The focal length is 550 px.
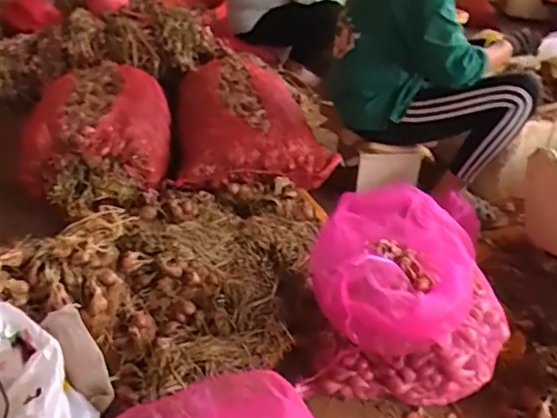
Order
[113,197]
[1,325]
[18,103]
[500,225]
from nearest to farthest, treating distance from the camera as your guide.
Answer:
1. [1,325]
2. [113,197]
3. [500,225]
4. [18,103]

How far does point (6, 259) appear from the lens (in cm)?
102.2

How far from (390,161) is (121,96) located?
0.766 metres

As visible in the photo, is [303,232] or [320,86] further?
[320,86]

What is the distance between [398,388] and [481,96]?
0.827 metres

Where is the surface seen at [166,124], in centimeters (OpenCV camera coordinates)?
(-32.0, -24.1, 157.2)

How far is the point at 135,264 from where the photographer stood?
3.612 feet

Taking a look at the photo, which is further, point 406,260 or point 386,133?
point 386,133

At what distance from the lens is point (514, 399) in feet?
3.460

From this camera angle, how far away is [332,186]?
5.841ft

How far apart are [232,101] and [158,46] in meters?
0.447

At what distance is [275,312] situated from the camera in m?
1.099

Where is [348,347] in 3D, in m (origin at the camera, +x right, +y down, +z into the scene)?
(0.134, 0.265, 1.056)

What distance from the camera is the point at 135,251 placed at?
1.112 m

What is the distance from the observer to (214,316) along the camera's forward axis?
1.061 m

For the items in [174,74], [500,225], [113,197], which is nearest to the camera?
[113,197]

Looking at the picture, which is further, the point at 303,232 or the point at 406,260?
the point at 303,232

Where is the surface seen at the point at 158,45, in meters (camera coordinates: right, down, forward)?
(-0.427, -0.580, 1.961)

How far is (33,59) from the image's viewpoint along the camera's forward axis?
166.0cm

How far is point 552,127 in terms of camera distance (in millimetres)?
1636

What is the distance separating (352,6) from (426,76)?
28.5 centimetres

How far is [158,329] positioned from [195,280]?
116 mm

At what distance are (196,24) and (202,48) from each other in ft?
0.317
